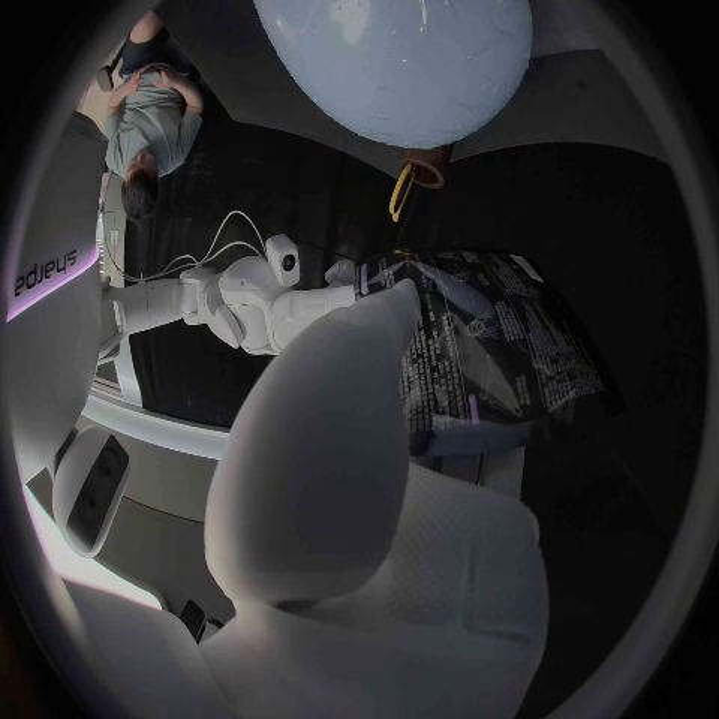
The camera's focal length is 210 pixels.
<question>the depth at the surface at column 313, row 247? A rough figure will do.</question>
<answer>42 inches.</answer>
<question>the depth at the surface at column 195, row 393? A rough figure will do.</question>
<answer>49 inches.</answer>
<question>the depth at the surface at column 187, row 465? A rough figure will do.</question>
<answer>43 inches.</answer>
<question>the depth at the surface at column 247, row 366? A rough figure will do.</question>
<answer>50 inches.</answer>
